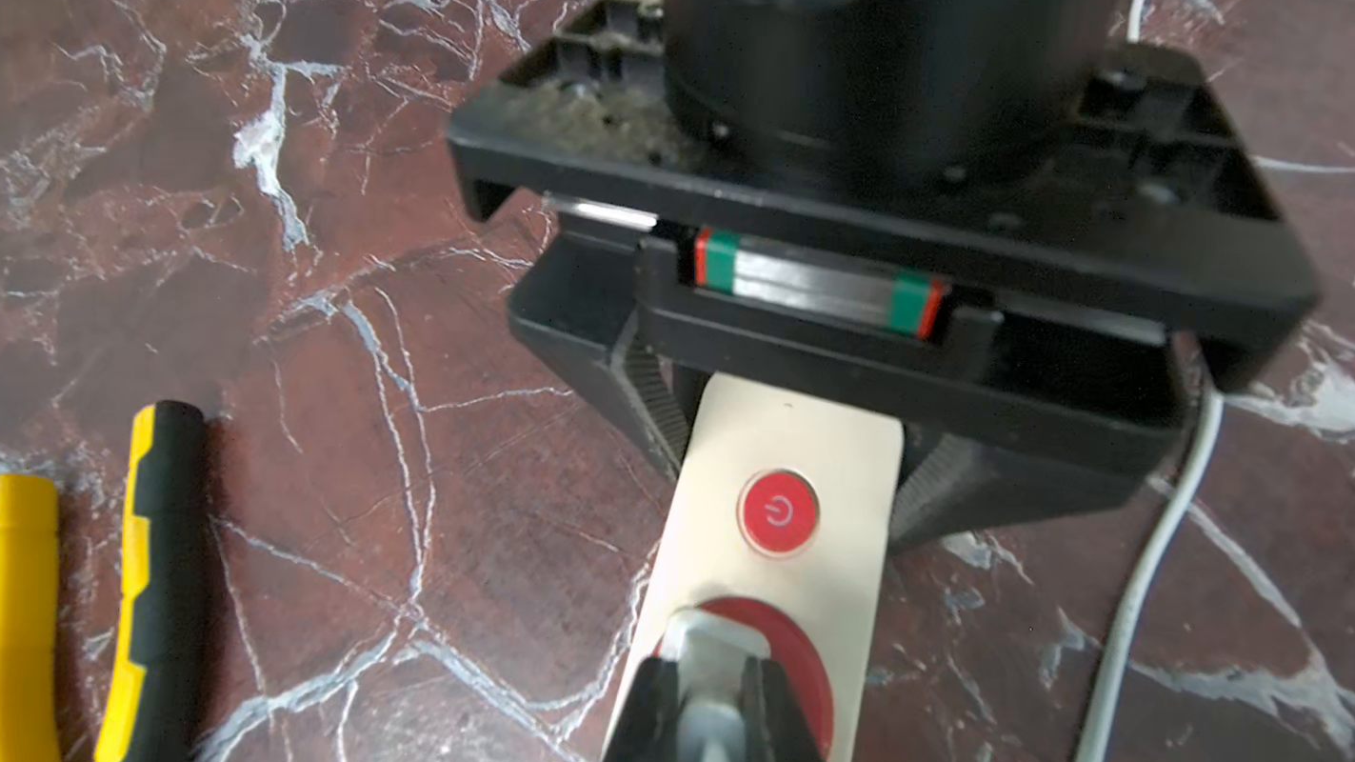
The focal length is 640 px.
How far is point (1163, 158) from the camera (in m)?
0.084
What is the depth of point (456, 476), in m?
0.180
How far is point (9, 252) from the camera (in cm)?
24.1
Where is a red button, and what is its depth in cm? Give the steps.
Position in the image: (777, 497)
Edge pixels: (740, 512), (817, 512)
Apparent size = 817 - 740 = 77 px
Real size ≈ 1.6 cm
Distance = focal length · real size / apparent size = 640 · 1.6 / 77 = 13.3 cm
